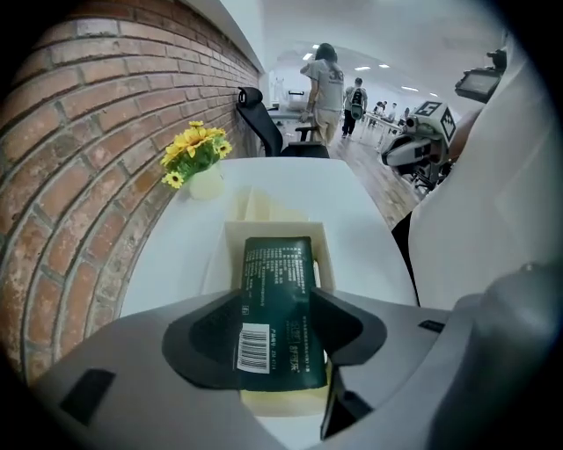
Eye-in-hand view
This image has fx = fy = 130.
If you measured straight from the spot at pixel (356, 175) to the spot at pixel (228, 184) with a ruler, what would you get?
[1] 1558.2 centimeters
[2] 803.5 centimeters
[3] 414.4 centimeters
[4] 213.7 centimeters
[4] 213.7 centimeters
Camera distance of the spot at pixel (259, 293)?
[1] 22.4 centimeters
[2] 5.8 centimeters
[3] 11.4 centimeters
[3] 11.4 centimeters
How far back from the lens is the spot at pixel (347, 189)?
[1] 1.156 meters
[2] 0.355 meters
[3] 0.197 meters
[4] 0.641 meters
[2] 0.355 meters
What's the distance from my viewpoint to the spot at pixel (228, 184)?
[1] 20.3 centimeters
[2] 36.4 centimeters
[2] 36.4 centimeters
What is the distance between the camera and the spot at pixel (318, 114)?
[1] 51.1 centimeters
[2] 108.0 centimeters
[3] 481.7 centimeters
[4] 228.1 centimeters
[2] 108.0 centimeters
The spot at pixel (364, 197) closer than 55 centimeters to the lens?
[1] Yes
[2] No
[1] Yes
